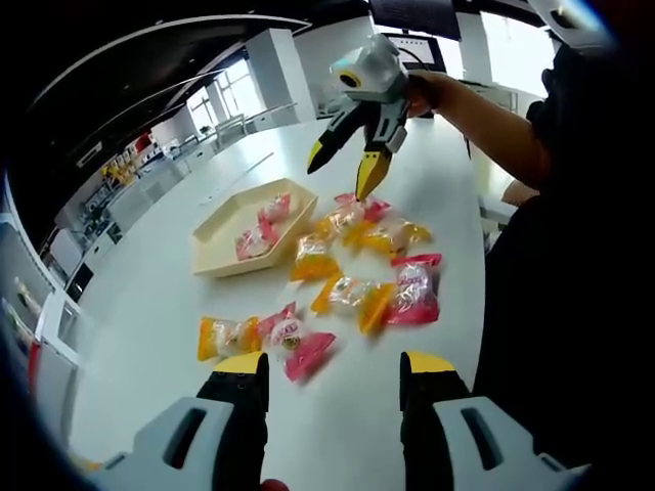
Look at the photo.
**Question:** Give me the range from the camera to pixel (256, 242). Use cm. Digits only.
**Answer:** 25.1

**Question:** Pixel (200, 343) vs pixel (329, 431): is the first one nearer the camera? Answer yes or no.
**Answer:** no

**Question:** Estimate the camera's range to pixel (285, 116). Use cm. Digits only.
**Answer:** 291.4

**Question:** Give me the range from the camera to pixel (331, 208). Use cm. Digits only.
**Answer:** 31.3

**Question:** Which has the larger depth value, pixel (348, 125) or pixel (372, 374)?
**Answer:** pixel (348, 125)

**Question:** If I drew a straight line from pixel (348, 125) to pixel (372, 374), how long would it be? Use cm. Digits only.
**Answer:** 28.4

